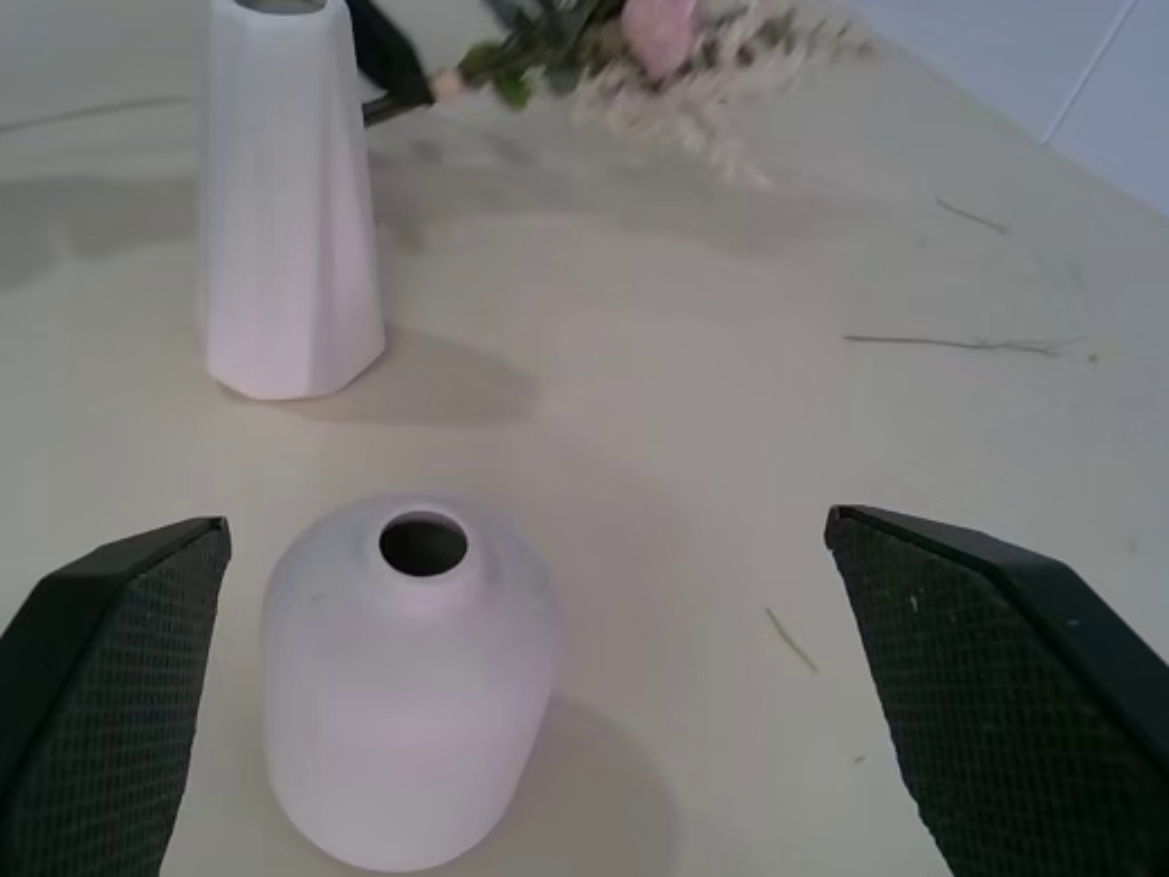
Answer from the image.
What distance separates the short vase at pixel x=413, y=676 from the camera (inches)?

7.1 inches

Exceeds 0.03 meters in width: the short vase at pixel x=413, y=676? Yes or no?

Yes

